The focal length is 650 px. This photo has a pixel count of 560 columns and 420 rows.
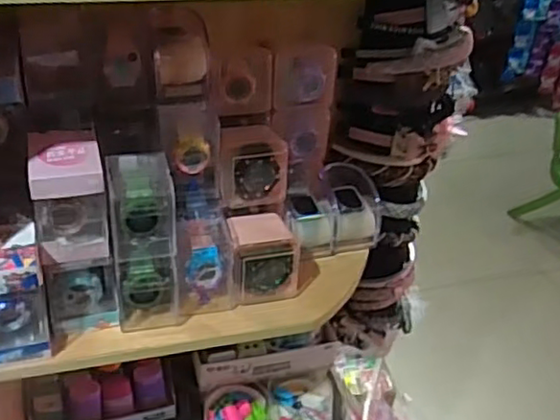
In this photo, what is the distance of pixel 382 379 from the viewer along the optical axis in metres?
1.741

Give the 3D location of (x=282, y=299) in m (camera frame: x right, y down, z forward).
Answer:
(0.003, 0.102, 0.734)

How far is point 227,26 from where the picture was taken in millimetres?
760

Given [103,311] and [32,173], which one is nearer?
[32,173]

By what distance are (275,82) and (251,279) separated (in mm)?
235

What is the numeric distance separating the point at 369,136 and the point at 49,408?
0.582m

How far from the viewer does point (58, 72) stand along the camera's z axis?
66.7cm

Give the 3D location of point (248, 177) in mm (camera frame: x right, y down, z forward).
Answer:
(-35, -36, 717)

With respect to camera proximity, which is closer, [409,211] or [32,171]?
[32,171]

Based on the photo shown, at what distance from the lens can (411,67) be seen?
0.812 meters

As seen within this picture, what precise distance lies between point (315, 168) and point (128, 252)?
0.276 metres

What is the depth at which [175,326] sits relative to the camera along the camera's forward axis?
0.680 meters

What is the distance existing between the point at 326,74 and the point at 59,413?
0.593 metres

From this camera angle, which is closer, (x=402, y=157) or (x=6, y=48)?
(x=6, y=48)

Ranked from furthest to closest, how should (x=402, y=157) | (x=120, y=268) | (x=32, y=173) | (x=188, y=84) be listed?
(x=402, y=157) > (x=188, y=84) > (x=120, y=268) > (x=32, y=173)

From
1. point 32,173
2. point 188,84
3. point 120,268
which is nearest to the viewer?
point 32,173

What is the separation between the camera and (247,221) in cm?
71.9

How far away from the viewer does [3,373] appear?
0.619m

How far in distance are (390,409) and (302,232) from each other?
1.030 metres

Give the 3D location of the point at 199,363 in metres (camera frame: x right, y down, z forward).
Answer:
(-0.113, 0.218, 0.911)

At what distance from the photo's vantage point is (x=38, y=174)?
0.561 metres

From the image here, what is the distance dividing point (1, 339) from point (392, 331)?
0.633m

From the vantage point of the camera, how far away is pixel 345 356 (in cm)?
180.4
